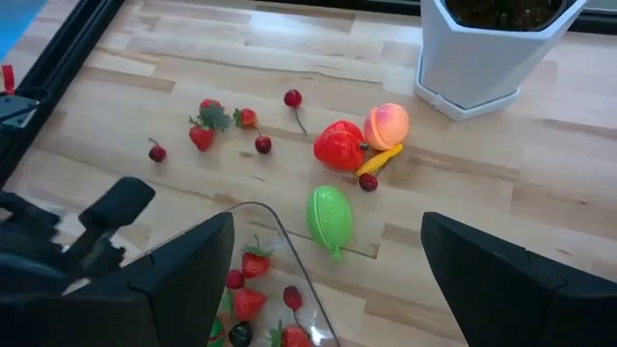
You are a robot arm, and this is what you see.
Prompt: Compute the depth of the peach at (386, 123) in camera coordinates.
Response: 14 inches.

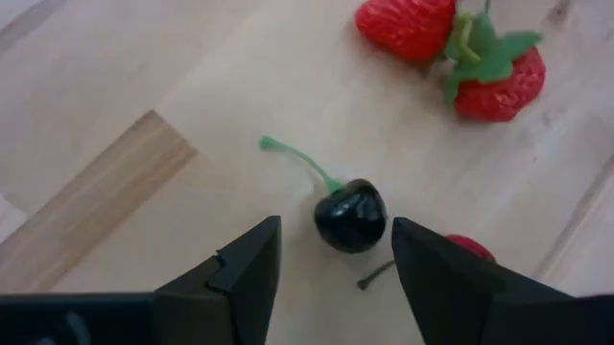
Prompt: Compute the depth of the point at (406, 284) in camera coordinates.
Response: 4 inches.

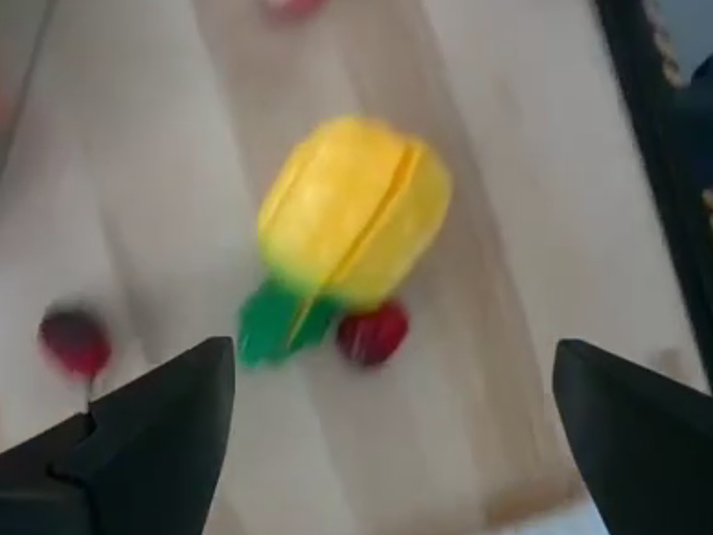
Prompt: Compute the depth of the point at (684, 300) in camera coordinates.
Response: 9 inches.

